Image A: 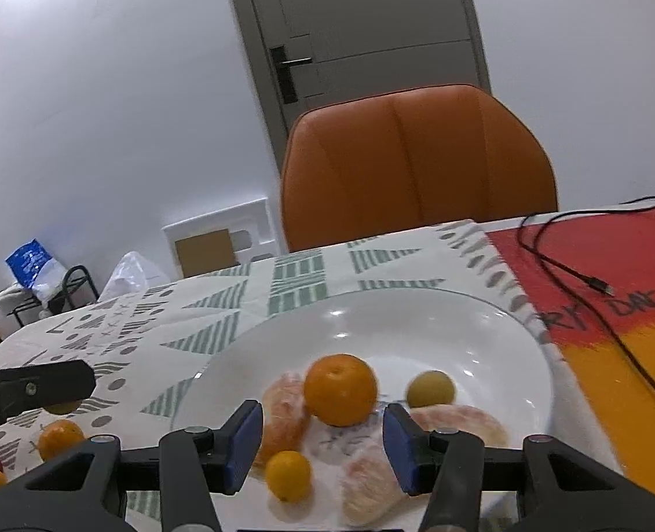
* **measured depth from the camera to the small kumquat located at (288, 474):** 18.5 centimeters
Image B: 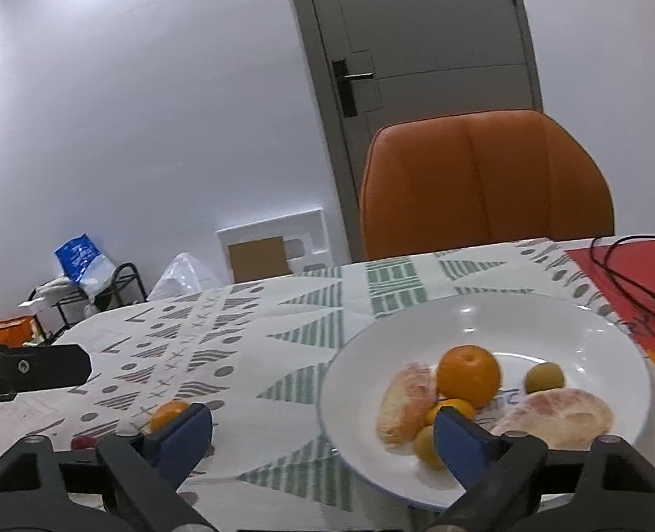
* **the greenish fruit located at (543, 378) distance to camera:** 23.4 centimeters
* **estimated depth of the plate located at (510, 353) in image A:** 21.6 centimeters
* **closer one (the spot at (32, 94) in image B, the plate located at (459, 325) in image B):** The plate located at (459, 325) in image B
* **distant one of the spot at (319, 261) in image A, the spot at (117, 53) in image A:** The spot at (117, 53) in image A
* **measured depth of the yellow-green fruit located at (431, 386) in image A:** 21.7 centimeters
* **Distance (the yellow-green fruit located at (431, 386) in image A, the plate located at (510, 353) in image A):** 4.8 centimeters
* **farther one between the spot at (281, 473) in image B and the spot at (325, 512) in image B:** The spot at (281, 473) in image B
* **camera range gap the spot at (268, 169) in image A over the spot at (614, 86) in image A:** 88.1 centimeters
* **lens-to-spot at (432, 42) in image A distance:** 144.6 centimeters
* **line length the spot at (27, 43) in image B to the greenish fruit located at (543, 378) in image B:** 236.6 centimeters
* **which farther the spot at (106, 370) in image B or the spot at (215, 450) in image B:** The spot at (106, 370) in image B
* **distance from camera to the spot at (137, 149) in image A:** 159.6 centimeters
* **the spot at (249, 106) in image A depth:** 154.7 centimeters
